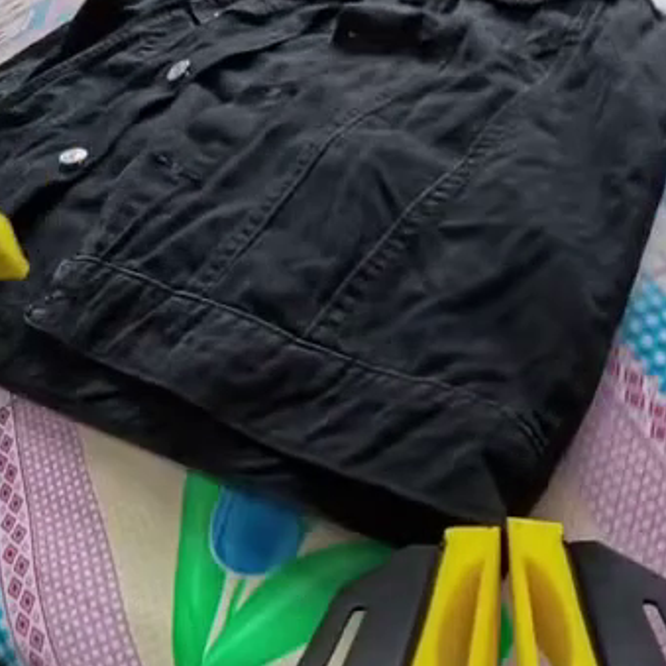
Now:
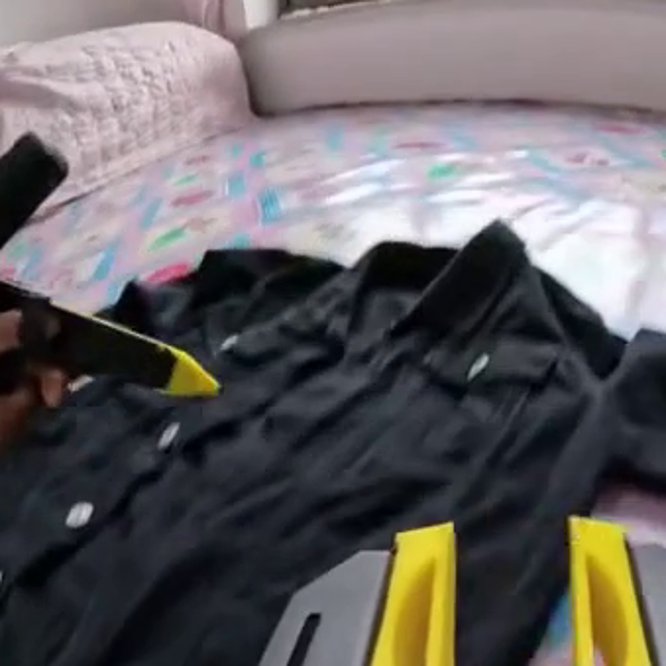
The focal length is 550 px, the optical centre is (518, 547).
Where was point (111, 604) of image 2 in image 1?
[131, 194]
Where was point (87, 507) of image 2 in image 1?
[80, 150]
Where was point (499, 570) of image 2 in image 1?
[608, 116]
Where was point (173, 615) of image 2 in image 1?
[217, 184]
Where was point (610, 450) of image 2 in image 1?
out of view
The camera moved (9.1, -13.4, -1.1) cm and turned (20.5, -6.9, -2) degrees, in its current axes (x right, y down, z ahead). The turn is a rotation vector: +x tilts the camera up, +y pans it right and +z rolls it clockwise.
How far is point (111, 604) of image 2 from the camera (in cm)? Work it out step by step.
In image 1: (131, 194)
Lens distortion: too large to triangulate
Depth ≈ 28.9 cm
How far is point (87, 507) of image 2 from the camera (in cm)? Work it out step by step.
In image 1: (80, 150)
Lens distortion: too large to triangulate
Depth ≈ 34.7 cm
